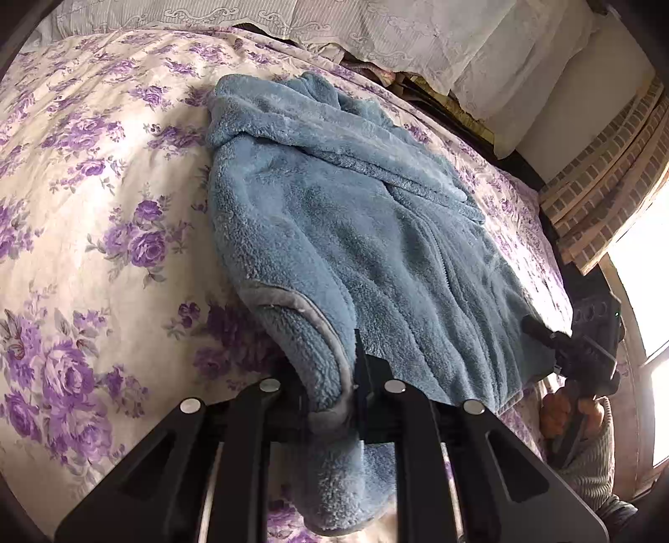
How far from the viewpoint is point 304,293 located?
3.66 inches

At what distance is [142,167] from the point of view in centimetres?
12.9

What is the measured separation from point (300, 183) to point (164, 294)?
11.6 centimetres

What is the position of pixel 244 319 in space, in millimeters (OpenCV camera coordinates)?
(-43, 21, 120)

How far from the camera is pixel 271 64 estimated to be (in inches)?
12.23

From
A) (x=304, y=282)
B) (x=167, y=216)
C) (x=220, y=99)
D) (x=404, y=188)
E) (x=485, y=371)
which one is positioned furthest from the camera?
(x=404, y=188)

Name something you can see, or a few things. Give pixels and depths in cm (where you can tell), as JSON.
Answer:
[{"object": "blue fleece jacket", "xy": [335, 217], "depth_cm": 16.9}, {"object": "floral bed", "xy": [84, 209]}]

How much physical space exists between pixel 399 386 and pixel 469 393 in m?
0.092

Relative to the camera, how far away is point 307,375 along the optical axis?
0.269 ft

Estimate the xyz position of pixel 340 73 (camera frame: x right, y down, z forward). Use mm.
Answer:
(16, -393, 387)

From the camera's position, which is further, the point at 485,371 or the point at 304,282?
the point at 485,371

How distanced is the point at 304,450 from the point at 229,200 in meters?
0.116

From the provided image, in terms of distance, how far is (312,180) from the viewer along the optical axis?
0.182 metres

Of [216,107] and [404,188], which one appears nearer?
[216,107]

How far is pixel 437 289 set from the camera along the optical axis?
17.3cm

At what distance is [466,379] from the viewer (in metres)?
0.137

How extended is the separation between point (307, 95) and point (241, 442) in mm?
354

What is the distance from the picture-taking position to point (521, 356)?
0.615 ft
